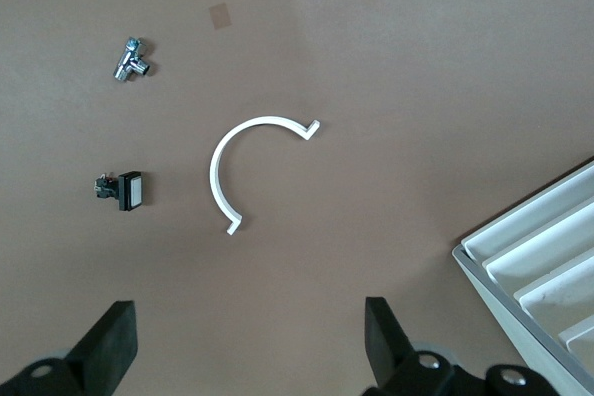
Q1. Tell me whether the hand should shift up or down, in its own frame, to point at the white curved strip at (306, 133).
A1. up

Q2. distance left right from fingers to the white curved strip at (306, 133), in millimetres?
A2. right: 49

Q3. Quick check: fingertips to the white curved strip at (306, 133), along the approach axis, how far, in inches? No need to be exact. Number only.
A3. 14

